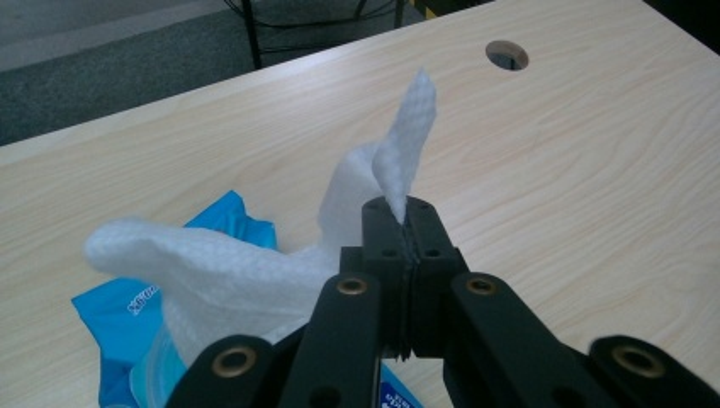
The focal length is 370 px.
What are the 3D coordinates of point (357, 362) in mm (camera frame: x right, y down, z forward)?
(0, 23, 54)

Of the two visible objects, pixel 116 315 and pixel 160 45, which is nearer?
pixel 116 315

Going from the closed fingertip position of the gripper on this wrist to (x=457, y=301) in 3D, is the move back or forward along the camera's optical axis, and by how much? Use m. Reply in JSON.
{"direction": "back", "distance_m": 0.045}

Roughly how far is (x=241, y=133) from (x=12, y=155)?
173mm

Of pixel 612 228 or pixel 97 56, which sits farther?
pixel 97 56

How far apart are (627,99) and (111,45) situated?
59.51 inches

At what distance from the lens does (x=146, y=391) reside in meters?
0.194

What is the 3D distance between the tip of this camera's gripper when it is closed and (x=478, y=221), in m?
0.205

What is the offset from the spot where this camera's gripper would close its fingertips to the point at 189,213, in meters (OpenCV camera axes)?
(-0.139, -0.001, 0.164)

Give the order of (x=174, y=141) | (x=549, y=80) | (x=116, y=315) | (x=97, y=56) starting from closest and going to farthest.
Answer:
(x=116, y=315) → (x=174, y=141) → (x=549, y=80) → (x=97, y=56)

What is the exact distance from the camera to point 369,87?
0.359m

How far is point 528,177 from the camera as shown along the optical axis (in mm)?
326

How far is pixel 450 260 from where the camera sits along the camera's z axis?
81mm

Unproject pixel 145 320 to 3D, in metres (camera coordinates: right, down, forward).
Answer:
(-0.122, 0.066, 0.207)

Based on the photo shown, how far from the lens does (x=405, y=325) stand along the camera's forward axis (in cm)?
8.2

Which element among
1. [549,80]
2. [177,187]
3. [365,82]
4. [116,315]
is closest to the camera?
[116,315]

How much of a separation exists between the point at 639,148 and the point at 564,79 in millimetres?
104

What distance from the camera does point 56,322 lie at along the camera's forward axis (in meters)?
0.233

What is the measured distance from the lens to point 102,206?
273mm

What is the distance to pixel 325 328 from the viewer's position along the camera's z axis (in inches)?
2.40

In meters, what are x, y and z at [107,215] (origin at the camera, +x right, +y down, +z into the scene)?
(-0.187, 0.008, 0.270)

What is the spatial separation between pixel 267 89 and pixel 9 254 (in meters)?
0.229

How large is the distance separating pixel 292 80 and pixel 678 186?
0.374 meters

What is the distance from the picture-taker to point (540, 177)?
328 millimetres

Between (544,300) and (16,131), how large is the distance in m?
1.420

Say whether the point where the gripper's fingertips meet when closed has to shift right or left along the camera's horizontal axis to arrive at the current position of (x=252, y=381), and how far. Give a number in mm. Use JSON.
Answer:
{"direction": "left", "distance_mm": 25}
